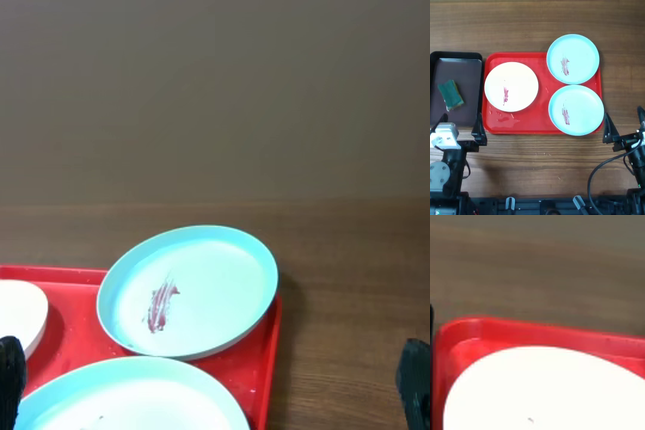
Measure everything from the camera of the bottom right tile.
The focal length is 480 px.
The real-world distance between the spot at pixel <540, 221> and the spot at pixel <630, 368> is approximately 24.8 centimetres.
The camera sees the spot at pixel <602, 356> at a depth of 44.2 centimetres.
In this image, the spot at pixel <540, 221> is behind the spot at pixel <630, 368> by roughly 16.7 centimetres.
